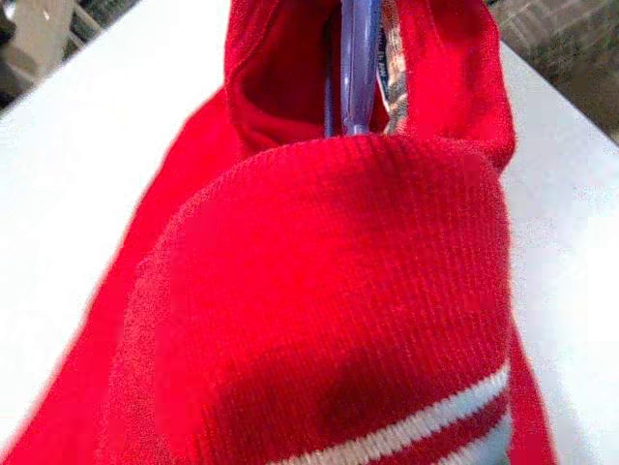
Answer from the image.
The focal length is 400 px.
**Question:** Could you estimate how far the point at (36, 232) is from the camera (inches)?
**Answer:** 17.6 inches.

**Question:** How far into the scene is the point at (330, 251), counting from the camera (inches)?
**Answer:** 2.1 inches.

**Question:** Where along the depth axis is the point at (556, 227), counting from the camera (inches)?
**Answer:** 7.3 inches.

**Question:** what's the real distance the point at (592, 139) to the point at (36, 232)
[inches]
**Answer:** 20.6 inches.

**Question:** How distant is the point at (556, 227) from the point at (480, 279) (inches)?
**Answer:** 6.2 inches.

